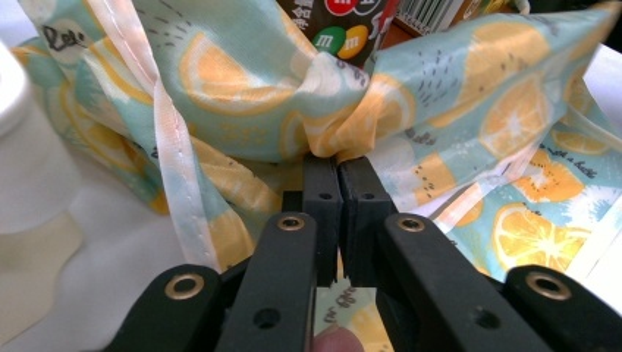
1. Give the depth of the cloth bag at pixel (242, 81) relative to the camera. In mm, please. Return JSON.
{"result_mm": 89}
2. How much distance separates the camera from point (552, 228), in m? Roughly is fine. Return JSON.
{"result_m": 0.14}
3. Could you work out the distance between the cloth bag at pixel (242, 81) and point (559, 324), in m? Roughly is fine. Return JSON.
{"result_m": 0.09}
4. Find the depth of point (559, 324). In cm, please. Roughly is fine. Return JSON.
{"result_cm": 5}
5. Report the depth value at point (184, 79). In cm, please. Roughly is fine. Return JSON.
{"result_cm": 8}
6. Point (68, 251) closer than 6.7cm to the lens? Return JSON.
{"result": false}
